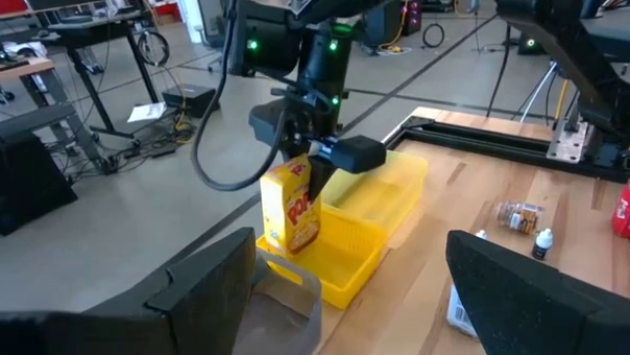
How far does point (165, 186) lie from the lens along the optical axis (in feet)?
7.762

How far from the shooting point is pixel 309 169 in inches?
16.74

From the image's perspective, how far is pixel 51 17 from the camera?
2573mm

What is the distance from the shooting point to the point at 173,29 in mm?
6084

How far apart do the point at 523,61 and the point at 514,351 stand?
4236 millimetres

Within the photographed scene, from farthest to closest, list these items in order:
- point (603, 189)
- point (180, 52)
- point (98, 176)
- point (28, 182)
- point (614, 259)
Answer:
point (180, 52)
point (98, 176)
point (28, 182)
point (603, 189)
point (614, 259)

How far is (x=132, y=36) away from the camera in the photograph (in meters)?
2.820

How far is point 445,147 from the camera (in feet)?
2.354

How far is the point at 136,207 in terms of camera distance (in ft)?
7.237

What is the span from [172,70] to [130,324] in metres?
5.080

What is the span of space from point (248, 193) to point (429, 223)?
1.747 metres

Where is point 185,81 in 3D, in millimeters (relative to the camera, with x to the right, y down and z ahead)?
(-1576, -1157, 4136)

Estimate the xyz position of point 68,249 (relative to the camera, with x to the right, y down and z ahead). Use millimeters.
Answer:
(-1418, 411, 1941)

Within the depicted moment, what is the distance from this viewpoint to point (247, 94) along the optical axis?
365.2 cm

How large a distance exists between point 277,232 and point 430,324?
217mm

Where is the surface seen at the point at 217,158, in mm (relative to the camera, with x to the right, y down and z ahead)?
(-747, -147, 2607)

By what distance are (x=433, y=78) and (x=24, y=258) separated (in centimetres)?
350.8

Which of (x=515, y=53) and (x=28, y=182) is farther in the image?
(x=515, y=53)

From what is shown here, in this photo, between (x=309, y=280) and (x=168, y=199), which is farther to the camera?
(x=168, y=199)

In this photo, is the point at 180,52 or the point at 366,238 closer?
the point at 366,238

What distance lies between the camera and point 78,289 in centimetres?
167.3

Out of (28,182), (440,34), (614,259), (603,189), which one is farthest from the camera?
(440,34)

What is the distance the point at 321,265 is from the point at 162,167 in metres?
2.424
